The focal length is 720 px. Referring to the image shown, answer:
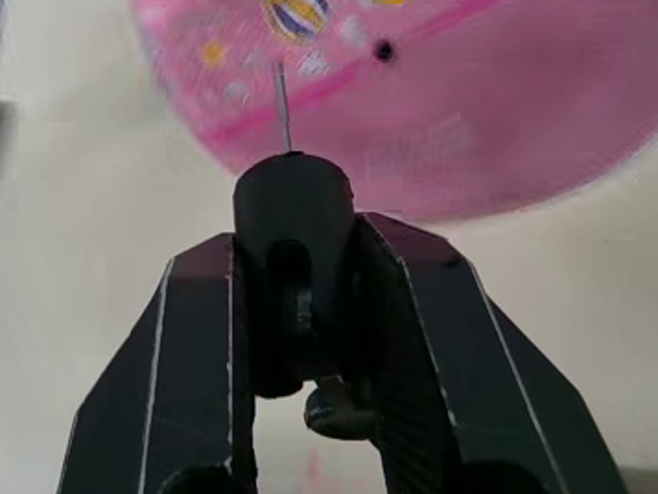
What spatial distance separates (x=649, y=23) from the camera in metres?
0.158

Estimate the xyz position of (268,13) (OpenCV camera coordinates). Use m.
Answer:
(-0.017, -0.064, 0.197)

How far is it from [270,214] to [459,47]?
115 millimetres

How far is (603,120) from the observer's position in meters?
0.174

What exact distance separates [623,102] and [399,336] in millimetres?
116

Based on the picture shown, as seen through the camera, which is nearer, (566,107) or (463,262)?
(463,262)

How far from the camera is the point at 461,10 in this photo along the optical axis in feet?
0.601

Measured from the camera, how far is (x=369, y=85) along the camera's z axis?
0.200 meters

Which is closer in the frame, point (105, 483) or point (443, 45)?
point (105, 483)

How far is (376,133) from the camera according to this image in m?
0.205

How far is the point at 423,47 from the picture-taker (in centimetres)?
19.0

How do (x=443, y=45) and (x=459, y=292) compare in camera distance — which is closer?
(x=459, y=292)

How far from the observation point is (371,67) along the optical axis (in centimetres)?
19.7

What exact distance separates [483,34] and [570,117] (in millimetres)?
29

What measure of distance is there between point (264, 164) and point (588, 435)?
0.051 meters

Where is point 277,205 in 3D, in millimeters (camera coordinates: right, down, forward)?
(-7, -5, 91)

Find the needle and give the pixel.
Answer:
(281, 91)

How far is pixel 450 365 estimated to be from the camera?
6.8 centimetres
